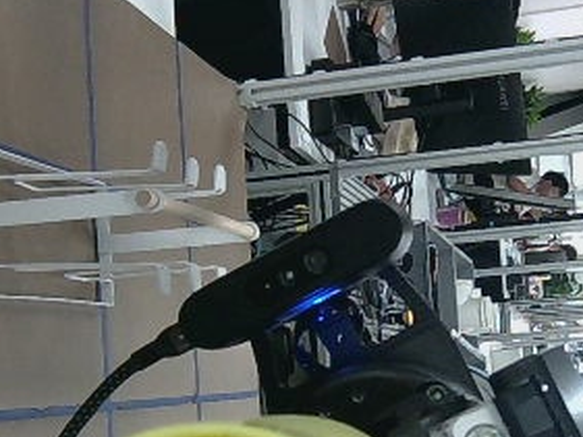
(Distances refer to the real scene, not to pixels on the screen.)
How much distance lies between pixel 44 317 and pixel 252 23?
143.7cm

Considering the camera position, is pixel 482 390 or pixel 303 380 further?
pixel 303 380

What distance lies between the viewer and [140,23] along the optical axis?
1.225 meters

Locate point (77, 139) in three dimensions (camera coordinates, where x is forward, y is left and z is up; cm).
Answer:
(104.1, 21.8, 7.9)

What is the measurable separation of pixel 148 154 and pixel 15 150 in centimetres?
28.8

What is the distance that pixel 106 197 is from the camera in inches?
31.62

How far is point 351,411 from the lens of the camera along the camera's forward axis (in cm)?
30.8

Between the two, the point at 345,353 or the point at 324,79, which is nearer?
the point at 345,353

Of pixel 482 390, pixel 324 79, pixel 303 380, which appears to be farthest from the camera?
pixel 324 79

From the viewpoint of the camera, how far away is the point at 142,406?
1100 millimetres

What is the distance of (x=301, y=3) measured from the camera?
230.5cm

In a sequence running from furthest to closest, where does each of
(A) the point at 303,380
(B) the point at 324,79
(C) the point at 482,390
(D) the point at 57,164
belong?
1. (B) the point at 324,79
2. (D) the point at 57,164
3. (A) the point at 303,380
4. (C) the point at 482,390

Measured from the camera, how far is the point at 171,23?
1.494 metres

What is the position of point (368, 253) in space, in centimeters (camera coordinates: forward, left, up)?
(32.3, -2.6, -1.2)

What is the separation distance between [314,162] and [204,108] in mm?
782

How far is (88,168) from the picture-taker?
105.6 centimetres

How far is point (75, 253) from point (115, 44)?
27.8cm

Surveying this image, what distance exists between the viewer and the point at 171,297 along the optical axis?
120.6 cm

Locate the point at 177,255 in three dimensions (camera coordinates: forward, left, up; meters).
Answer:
(1.251, 0.144, -0.049)

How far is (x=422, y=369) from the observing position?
31.0cm

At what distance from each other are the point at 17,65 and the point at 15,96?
0.032 m

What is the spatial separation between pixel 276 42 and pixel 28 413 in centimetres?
147.4
